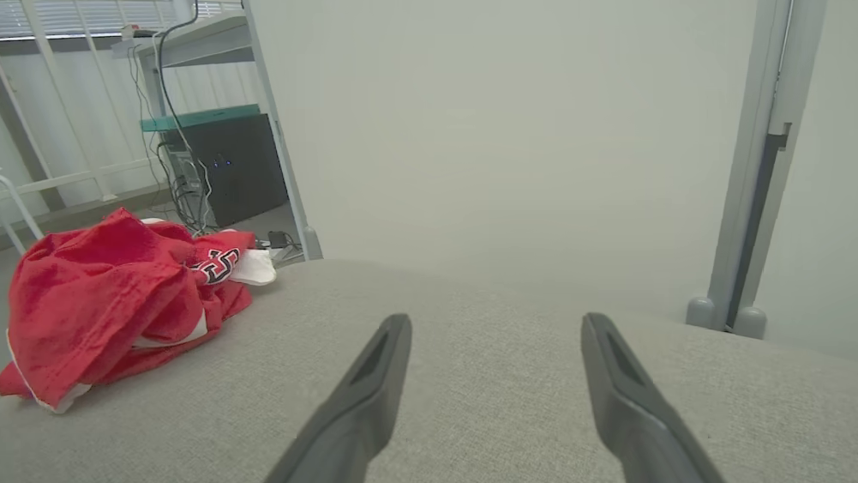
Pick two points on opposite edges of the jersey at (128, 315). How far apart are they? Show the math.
True size ≈ 14.0 cm
Endpoints: (87, 227), (154, 368)
Size in pixels = √((154 - 87)² + (368 - 227)²) = 156 px
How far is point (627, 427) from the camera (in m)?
0.081
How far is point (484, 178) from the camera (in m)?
0.799
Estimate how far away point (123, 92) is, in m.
2.376
